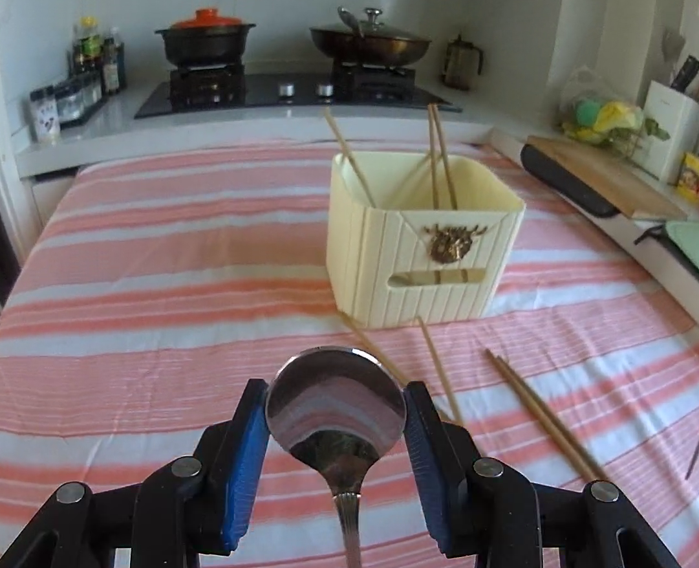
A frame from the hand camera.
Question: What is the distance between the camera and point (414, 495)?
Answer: I'd say 24.3 cm.

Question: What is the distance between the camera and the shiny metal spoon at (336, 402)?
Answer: I'd say 12.0 cm.

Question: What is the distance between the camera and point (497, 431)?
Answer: I'd say 28.9 cm.

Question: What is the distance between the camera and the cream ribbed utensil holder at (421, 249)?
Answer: I'd say 31.7 cm.

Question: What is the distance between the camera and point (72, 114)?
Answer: I'd say 64.6 cm.

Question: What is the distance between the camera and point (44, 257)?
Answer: I'd say 39.3 cm.

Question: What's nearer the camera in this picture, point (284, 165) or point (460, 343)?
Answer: Point (460, 343).

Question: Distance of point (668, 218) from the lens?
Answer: 52.8 cm, roughly.

